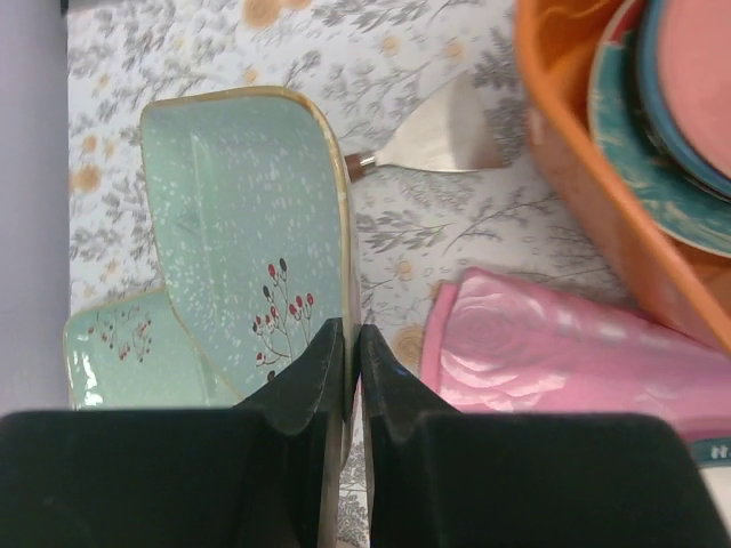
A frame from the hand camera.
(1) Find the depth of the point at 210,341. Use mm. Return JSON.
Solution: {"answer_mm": 237}
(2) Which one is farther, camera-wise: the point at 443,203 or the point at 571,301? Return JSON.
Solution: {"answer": "point at 443,203"}
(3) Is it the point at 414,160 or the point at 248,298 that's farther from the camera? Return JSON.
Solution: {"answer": "point at 414,160"}
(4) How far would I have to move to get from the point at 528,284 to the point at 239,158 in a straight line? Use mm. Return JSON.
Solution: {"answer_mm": 238}
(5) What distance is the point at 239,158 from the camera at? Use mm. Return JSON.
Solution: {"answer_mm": 195}
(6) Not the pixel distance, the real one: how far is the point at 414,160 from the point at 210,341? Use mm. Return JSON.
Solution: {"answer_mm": 241}
